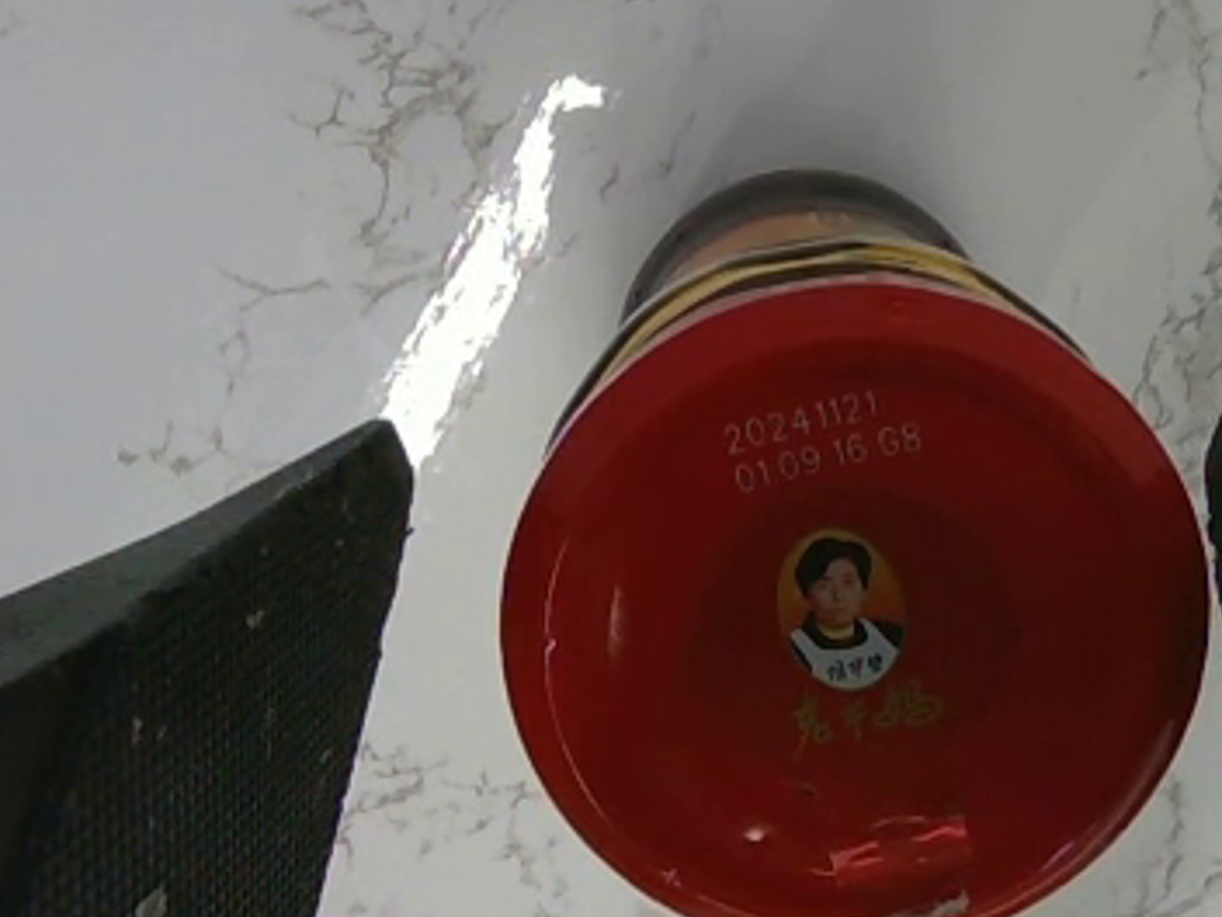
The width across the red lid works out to 6 centimeters.
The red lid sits 13 centimeters from the camera.
